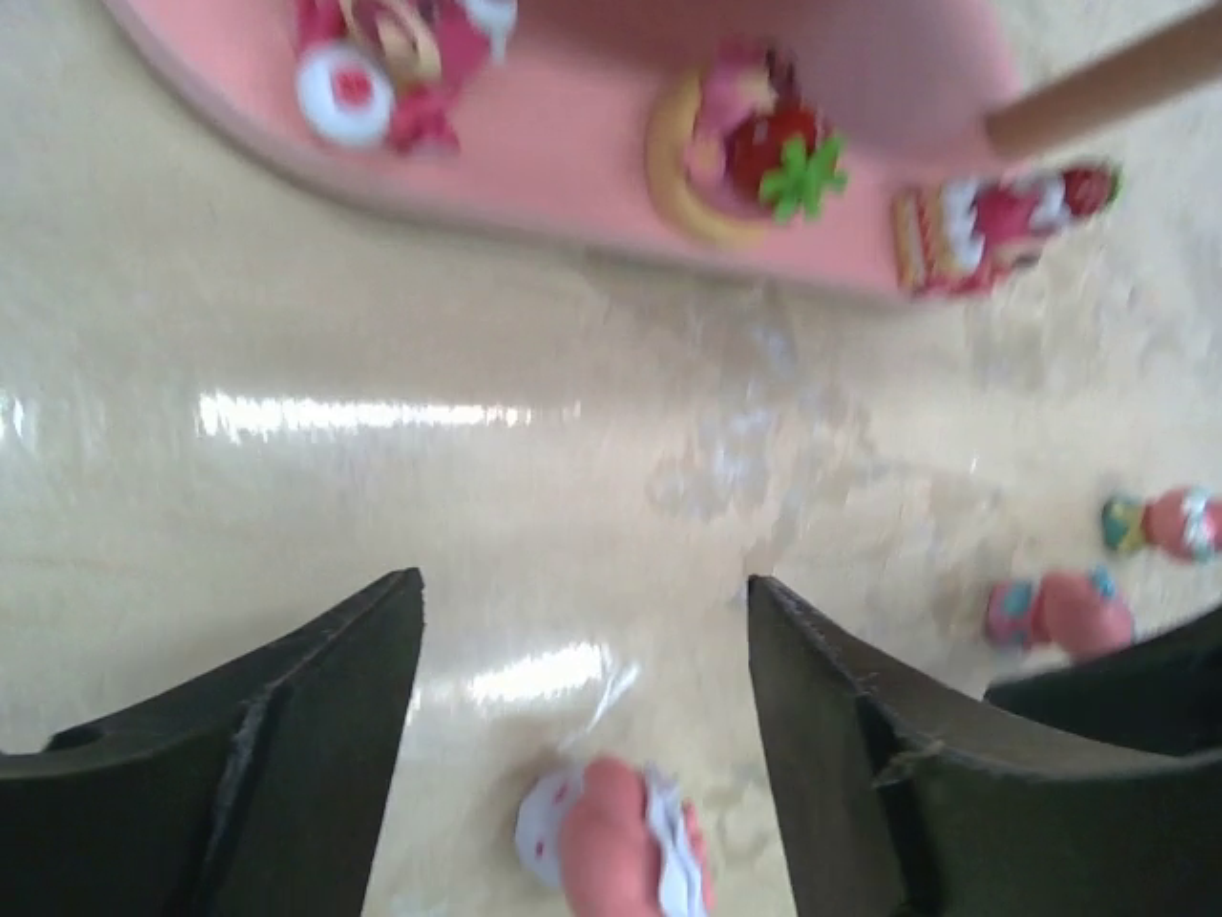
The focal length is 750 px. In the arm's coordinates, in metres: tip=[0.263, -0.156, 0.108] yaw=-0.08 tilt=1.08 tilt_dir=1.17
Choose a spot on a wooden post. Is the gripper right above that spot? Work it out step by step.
Wooden post: pixel (1177, 58)
Where the gripper would land: (435, 583)
Offset right in the image: about 0.251 m
Offset up in the image: about 0.203 m
Image right, in the arm's axes = (cos(yaw), sin(yaw)) = (cos(-0.08), sin(-0.08)) = (0.997, -0.080)
Image up, in the arm's axes = (-sin(yaw), cos(yaw)) = (0.080, 0.997)
Move = offset right * image right + offset up * image up = 0.251 * (0.997, -0.080) + 0.203 * (0.080, 0.997) = (0.266, 0.182) m
Target = tip + move = (0.263, -0.156) + (0.266, 0.182) = (0.529, 0.026) m
Distance to move = sqrt(0.266^2 + 0.182^2) = 0.322 m
Lined up (within 0.02 m)? 0.322 >= 0.02, so no
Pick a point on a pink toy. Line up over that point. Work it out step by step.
Pink toy: pixel (608, 831)
Where the gripper would land: (435, 583)
Offset right in the image: about 0.036 m
Offset up in the image: about -0.066 m
Image right, in the arm's axes = (cos(yaw), sin(yaw)) = (cos(-0.08), sin(-0.08)) = (0.997, -0.080)
Image up, in the arm's axes = (-sin(yaw), cos(yaw)) = (0.080, 0.997)
Move = offset right * image right + offset up * image up = 0.036 * (0.997, -0.080) + (-0.066) * (0.080, 0.997) = (0.031, -0.069) m
Target = tip + move = (0.263, -0.156) + (0.031, -0.069) = (0.294, -0.225) m
Distance to move = sqrt(0.031^2 + (-0.069)^2) = 0.076 m
Lined up before the move (within 0.02 m)? 0.076 >= 0.02, so no
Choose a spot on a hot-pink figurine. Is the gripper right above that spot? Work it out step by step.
Hot-pink figurine: pixel (1180, 524)
Where the gripper would land: (435, 583)
Offset right in the image: about 0.404 m
Offset up in the image: about 0.030 m
Image right, in the arm's axes = (cos(yaw), sin(yaw)) = (cos(-0.08), sin(-0.08)) = (0.997, -0.080)
Image up, in the arm's axes = (-sin(yaw), cos(yaw)) = (0.080, 0.997)
Move = offset right * image right + offset up * image up = 0.404 * (0.997, -0.080) + 0.030 * (0.080, 0.997) = (0.405, -0.002) m
Target = tip + move = (0.263, -0.156) + (0.405, -0.002) = (0.668, -0.158) m
Distance to move = sqrt(0.405^2 + (-0.002)^2) = 0.405 m
Lined up (within 0.02 m)? 0.405 >= 0.02, so no
